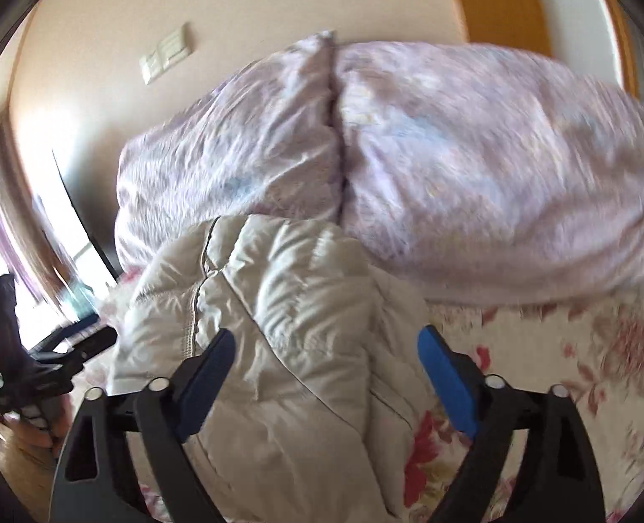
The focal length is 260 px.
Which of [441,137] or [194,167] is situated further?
[194,167]

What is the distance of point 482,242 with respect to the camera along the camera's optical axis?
0.861 feet

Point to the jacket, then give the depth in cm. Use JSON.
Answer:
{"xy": [285, 281], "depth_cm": 17.5}

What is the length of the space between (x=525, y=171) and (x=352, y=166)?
21.6 cm

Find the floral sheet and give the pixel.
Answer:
(558, 344)

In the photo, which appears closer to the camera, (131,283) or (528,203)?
(528,203)

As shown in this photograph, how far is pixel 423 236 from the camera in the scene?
293mm

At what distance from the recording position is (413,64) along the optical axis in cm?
23.8

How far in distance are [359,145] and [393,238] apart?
12.7 cm

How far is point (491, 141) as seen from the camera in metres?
0.212

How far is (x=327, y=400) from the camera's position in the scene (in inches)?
5.24

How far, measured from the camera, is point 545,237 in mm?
217

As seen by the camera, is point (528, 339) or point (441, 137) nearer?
point (528, 339)

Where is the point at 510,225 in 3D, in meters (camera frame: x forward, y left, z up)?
(0.241, -0.218, 0.042)

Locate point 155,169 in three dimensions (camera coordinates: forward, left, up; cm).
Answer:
(44.1, 35.5, 19.3)

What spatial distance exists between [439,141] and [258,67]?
308 mm

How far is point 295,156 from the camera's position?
0.330 m

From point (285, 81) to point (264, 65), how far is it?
7.4cm

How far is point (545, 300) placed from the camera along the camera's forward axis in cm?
20.6
